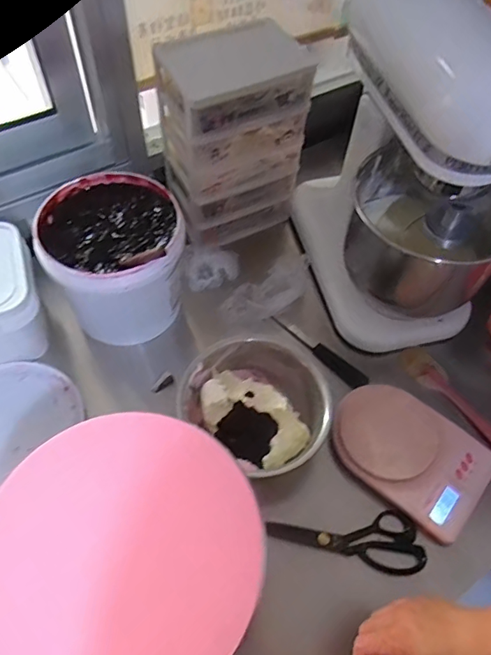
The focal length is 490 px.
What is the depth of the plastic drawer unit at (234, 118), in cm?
80.2
